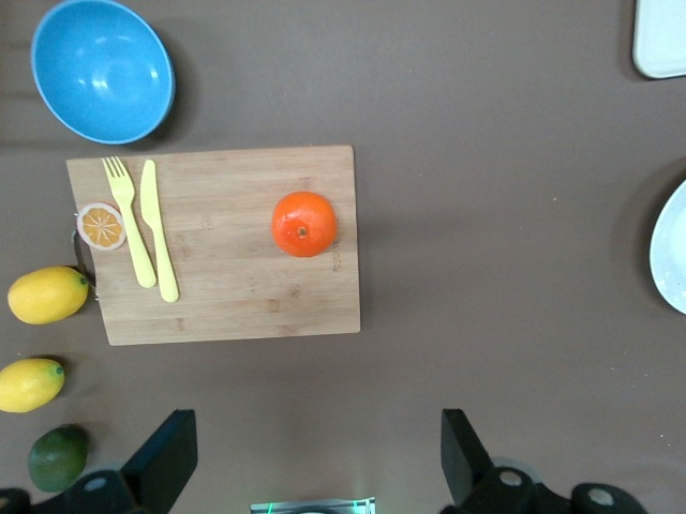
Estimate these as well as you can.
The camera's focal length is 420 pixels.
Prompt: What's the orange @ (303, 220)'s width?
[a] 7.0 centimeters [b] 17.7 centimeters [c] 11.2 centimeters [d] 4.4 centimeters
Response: a

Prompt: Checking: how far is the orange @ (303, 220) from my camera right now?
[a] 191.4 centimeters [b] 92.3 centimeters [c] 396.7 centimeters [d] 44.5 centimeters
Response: d

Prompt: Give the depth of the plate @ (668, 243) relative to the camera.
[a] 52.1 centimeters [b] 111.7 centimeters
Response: a

